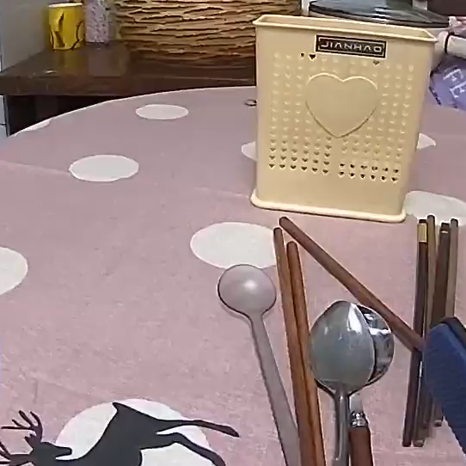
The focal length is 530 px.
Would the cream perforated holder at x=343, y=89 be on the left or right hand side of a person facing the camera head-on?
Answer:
Left.
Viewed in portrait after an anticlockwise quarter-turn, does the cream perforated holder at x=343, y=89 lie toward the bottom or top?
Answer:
Top.
